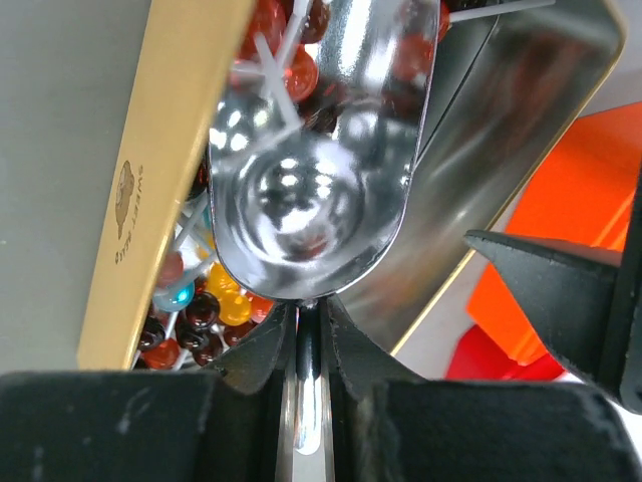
larger camera distance the spot at pixel (280, 150) or the spot at pixel (512, 304): the spot at pixel (512, 304)
distance from camera to the spot at pixel (161, 365): 15.0cm
measured depth of the spot at pixel (231, 312): 14.9cm
